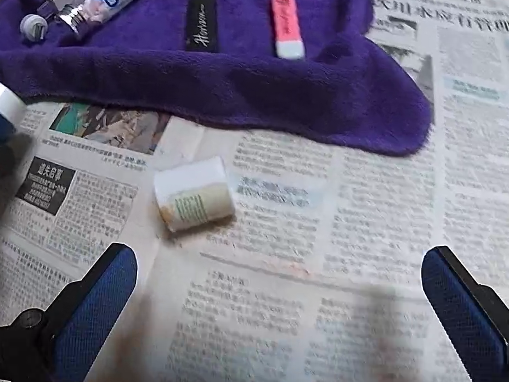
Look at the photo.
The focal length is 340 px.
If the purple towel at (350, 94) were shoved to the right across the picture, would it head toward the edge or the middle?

The edge.

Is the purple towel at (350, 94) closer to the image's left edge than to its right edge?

No.

